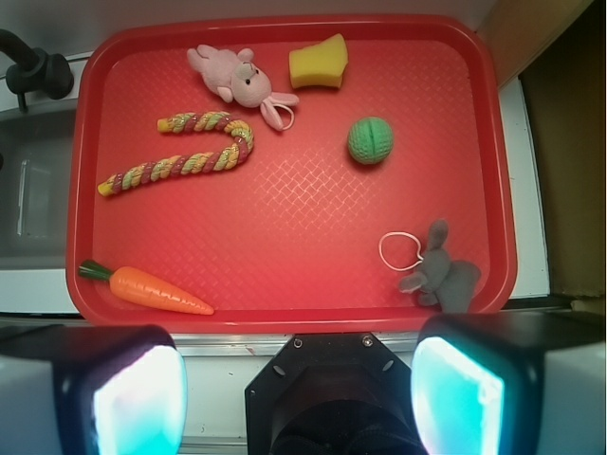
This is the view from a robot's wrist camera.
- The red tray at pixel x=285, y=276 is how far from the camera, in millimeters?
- ~294 mm.
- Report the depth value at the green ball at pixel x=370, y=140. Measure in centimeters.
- ~27.0 cm.
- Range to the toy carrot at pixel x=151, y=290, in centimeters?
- ~28.1 cm.
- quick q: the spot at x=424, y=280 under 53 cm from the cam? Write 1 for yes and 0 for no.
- 1
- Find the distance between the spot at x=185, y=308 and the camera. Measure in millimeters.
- ~284 mm.
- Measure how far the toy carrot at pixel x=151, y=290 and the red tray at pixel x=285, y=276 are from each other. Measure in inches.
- ~4.8 in.
